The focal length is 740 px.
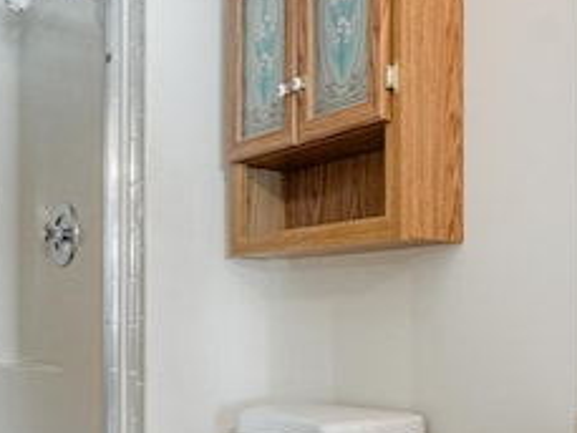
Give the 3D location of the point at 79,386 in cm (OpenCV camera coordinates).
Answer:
(-57, 48, 207)

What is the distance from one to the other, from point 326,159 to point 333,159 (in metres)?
0.02

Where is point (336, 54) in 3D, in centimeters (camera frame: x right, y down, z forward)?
(10, -32, 153)

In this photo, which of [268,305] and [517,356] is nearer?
[517,356]

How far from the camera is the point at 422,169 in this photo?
1398 millimetres

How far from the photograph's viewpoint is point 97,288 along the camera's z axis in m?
1.97

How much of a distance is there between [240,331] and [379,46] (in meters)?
0.84

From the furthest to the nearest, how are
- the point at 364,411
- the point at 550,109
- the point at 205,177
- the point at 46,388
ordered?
the point at 46,388 → the point at 205,177 → the point at 364,411 → the point at 550,109

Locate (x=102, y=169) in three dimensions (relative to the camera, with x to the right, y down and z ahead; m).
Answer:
(-0.46, -0.11, 1.97)

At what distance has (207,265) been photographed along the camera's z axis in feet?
6.21

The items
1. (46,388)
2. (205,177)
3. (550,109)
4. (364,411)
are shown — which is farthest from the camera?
(46,388)

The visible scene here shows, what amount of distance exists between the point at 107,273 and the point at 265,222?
414 millimetres

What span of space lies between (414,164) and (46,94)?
1429mm

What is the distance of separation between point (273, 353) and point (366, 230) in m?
0.63

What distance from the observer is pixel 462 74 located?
1.48 metres

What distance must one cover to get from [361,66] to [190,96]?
23.7 inches

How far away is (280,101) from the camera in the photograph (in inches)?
65.4

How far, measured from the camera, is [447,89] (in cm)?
145

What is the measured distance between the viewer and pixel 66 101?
7.42ft

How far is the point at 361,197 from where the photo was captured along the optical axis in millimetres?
1664

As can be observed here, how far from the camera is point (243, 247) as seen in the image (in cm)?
180

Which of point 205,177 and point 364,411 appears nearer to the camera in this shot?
point 364,411
